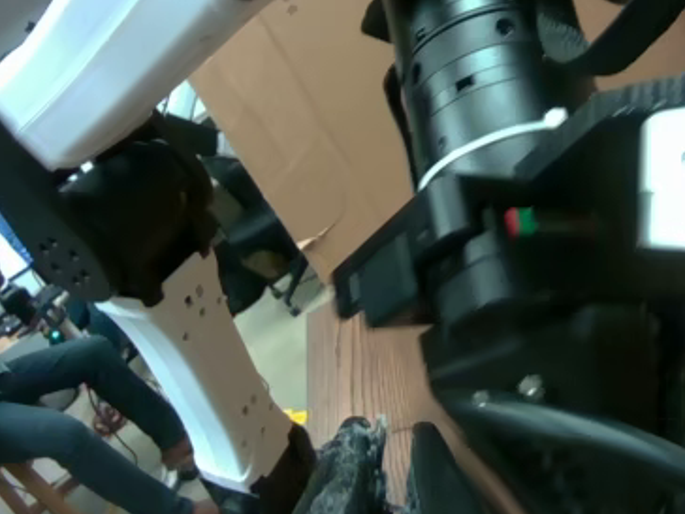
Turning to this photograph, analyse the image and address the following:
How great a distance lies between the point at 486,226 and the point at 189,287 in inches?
11.90

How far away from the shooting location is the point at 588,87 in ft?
0.520

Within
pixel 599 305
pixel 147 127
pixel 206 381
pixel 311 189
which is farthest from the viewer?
pixel 311 189

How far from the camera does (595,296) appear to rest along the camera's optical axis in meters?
0.124

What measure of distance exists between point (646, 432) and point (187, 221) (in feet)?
1.006

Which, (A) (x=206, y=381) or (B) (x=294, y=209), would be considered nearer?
(A) (x=206, y=381)

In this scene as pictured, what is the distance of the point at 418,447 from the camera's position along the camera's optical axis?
83mm

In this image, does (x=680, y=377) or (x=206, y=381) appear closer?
(x=680, y=377)

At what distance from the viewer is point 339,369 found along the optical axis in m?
0.907

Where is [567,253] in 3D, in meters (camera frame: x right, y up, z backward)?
(0.047, 0.001, -0.123)

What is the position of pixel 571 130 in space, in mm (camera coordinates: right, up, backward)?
(49, 27, -125)

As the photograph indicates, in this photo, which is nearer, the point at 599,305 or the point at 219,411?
the point at 599,305

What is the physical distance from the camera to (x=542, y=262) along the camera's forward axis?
4.76 inches

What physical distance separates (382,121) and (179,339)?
2.435 feet

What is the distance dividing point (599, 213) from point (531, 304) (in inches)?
1.01

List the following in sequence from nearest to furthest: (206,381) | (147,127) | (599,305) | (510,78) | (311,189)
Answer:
1. (599,305)
2. (510,78)
3. (147,127)
4. (206,381)
5. (311,189)

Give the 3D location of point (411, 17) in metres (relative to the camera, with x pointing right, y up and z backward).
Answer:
(0.020, 0.071, -0.177)

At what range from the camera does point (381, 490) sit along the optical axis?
0.239 ft

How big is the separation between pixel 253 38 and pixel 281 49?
0.049 meters

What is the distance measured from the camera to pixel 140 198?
1.154 ft

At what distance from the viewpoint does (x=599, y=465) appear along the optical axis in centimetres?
13.6

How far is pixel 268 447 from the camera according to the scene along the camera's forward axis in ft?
1.593
